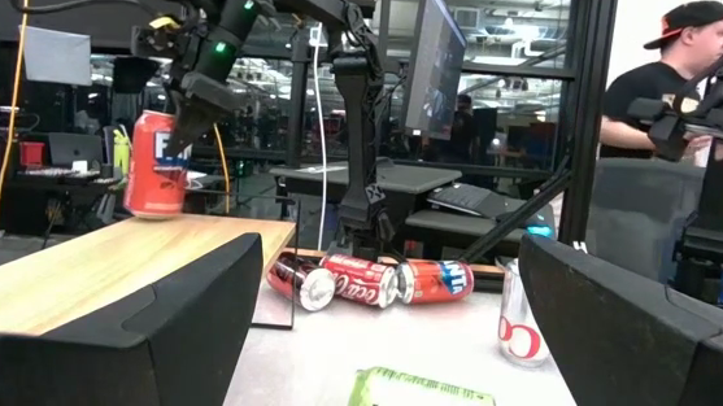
[request] Along the approach axis only, how far from the fingertips to the red can seen at (x=157, y=178)? A rough figure will do.
[reply] 354 mm.
[request] Relative to the TCP, is the red can seen at (x=157, y=178) off to the right?
[reply] No.
[request] Is the green can seen at (x=386, y=387) still farther away than 400 mm along the line the tool tip is pointing?
[reply] No.
